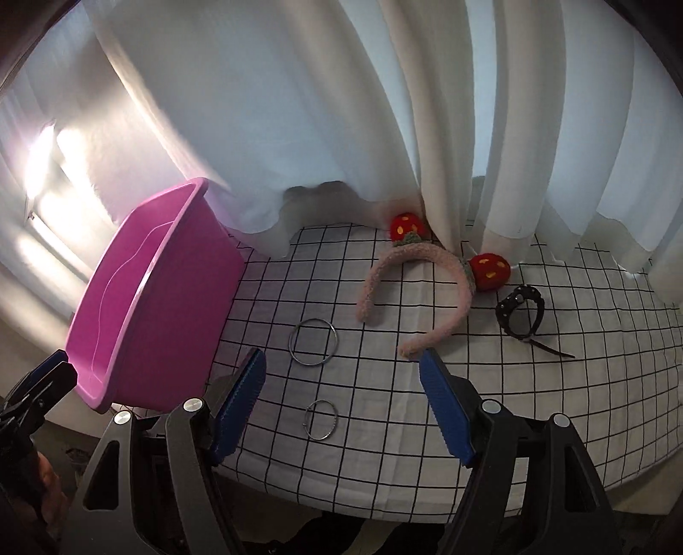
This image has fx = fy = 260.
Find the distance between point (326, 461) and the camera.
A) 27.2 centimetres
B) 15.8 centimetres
A
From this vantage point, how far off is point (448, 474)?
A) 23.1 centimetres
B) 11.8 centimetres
A
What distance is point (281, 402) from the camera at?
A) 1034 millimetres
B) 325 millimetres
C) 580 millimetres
B
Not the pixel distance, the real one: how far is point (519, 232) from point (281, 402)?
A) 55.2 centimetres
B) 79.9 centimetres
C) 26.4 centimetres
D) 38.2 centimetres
D
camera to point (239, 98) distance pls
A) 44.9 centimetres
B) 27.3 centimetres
B
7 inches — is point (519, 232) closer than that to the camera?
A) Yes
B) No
B
